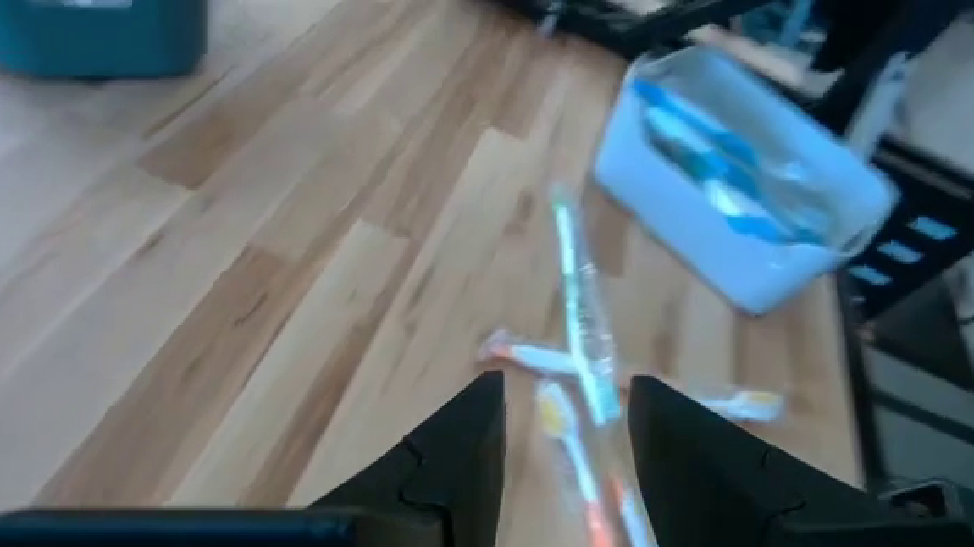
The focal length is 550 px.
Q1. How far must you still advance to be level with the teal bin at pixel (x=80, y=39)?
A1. 25.4 cm.

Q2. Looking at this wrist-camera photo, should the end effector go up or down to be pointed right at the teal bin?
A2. Up.

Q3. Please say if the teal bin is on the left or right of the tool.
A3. Left.

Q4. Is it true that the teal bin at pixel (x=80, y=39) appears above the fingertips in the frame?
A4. Yes.

